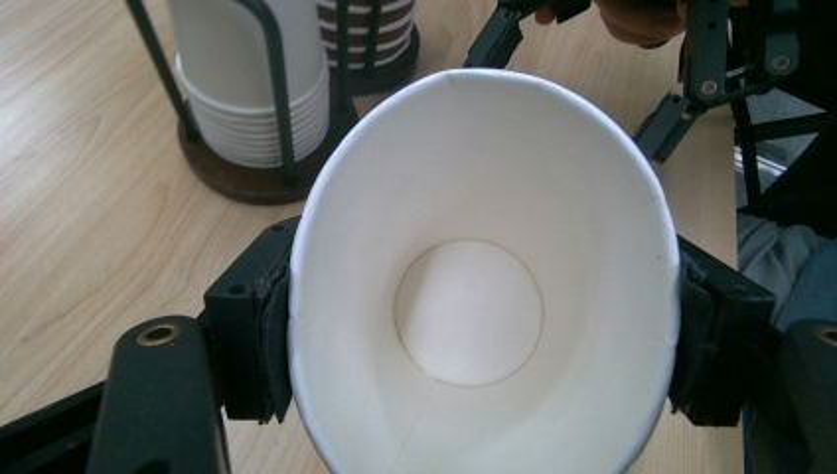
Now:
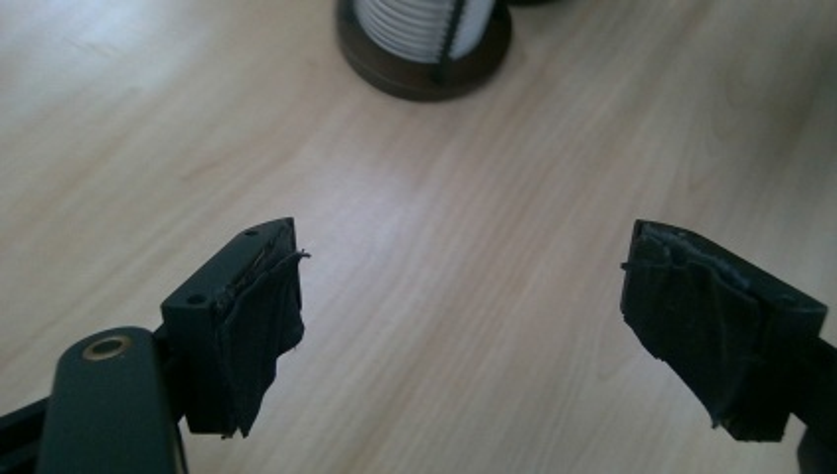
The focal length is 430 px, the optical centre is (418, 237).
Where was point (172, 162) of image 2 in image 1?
[10, 324]
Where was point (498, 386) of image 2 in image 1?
out of view
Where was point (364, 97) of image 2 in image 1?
[221, 211]
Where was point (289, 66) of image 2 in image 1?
[138, 194]
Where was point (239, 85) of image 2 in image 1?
[85, 225]
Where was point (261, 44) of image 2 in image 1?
[106, 177]
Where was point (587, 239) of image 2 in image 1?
hidden
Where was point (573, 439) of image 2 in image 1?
out of view
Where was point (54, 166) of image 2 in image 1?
out of view
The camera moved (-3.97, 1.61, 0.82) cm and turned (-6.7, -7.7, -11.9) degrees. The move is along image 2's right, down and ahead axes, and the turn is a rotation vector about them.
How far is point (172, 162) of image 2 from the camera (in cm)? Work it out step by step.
Same point in image 1: (10, 324)
Lens distortion: small
With the camera's turn undone = (10, 324) rotated by (6.7, 7.7, 11.9) degrees = (106, 196)
Shift in x = 106 - 172 = -66 px
Pixels from centre = 106 - 418 = -312 px
Depth = (focal length · move right - pixels from centre · move ahead) / shift = (430 · (-3.97) - (-312) · 0.82) / (-66) = (-1707.1 - (-255.84)) / (-66) = -1451.26 / (-66) = 22.0 cm
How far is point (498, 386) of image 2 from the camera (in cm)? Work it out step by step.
Same point in image 1: out of view, so can't triangulate
Depth by eye ≈ 19.9 cm
